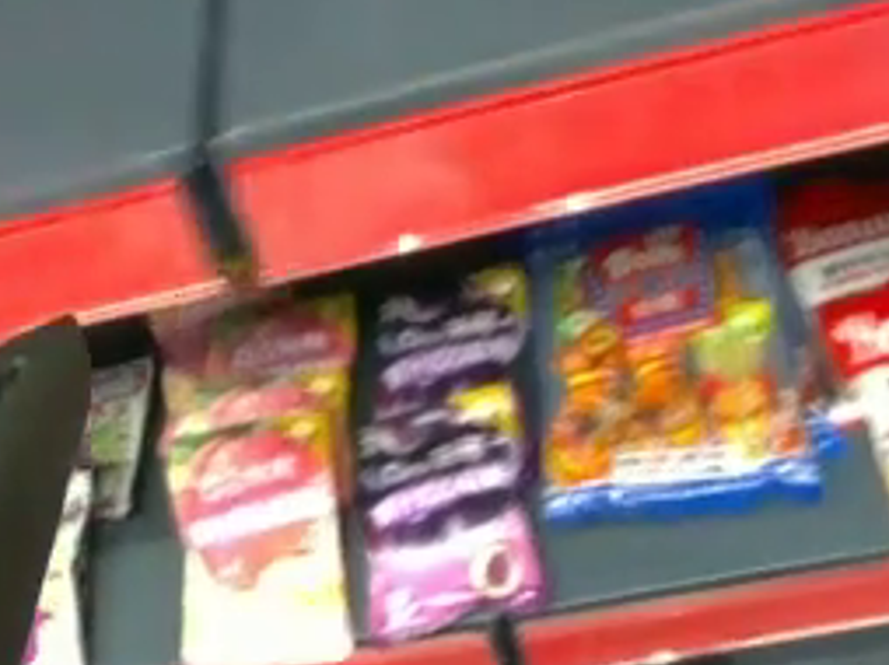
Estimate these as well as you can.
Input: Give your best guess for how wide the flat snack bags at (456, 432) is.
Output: 11.4 centimeters
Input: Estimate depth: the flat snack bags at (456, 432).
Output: 72.9 centimeters
